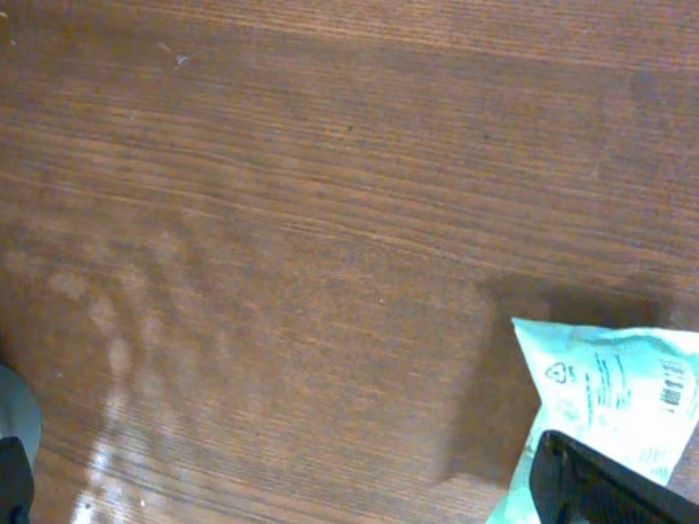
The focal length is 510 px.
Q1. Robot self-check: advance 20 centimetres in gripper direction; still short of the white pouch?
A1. Nope.

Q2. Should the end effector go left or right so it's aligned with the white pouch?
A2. Right.

